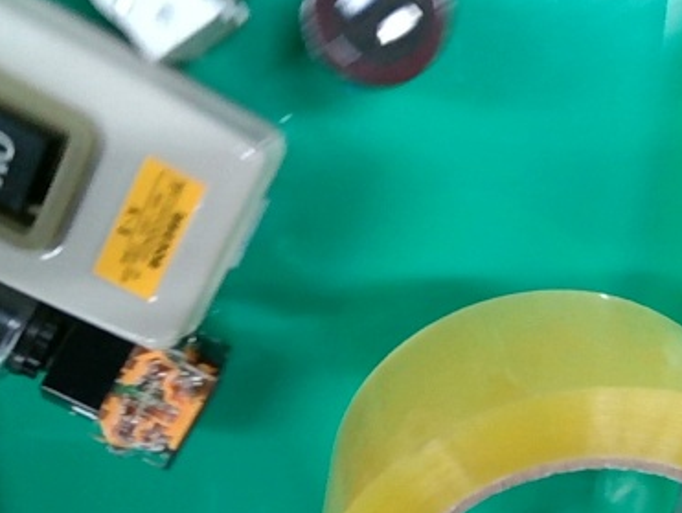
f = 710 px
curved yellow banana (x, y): not in view
point-to-point distance the surface at <591, 142>–the surface at <331, 30> (cm): 9.1
Distance (the surface at <304, 146>, the tape seen at <578, 508>) (cm): 14.9
